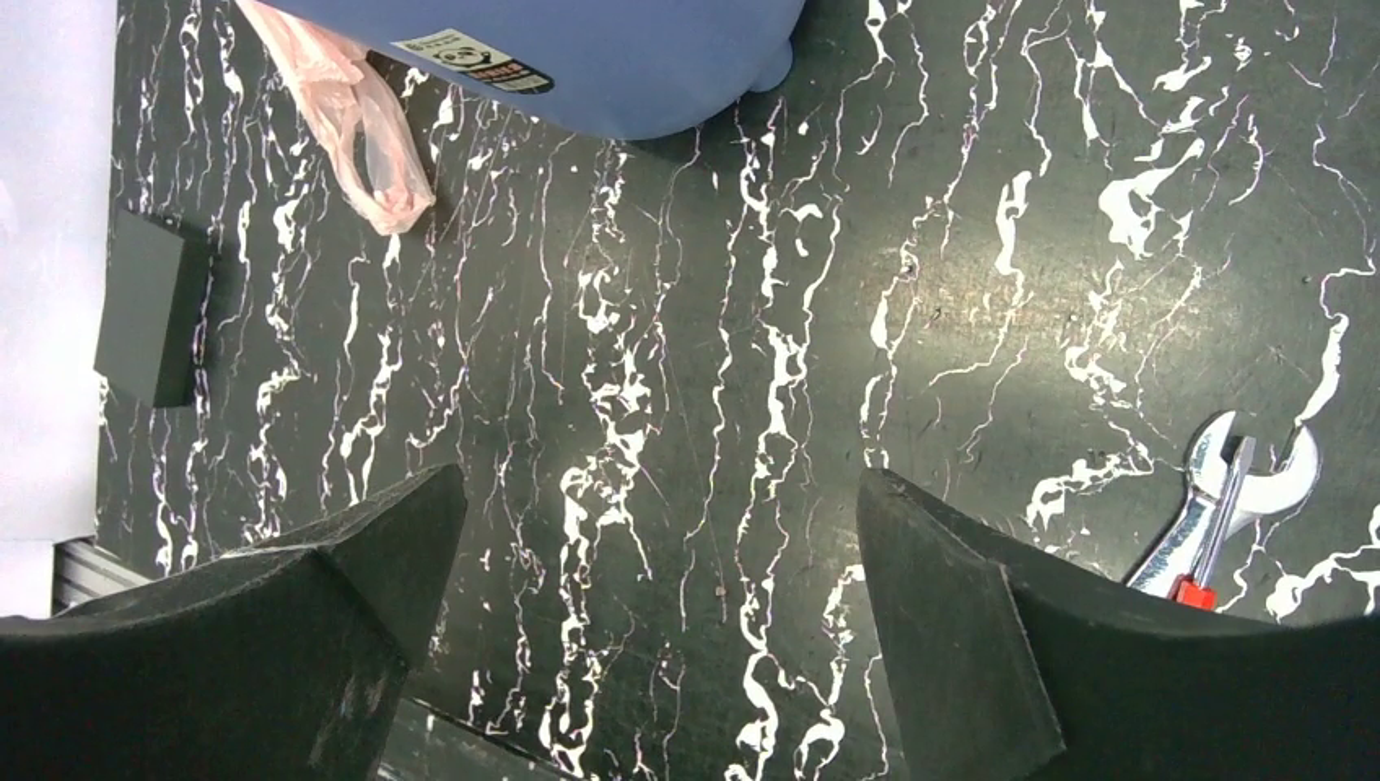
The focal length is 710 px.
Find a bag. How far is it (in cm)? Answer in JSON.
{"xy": [342, 96], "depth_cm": 51.4}
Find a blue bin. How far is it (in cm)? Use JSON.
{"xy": [625, 69], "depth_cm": 29.8}
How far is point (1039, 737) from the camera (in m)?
0.076
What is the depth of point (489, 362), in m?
0.506
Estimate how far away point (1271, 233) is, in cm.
32.0
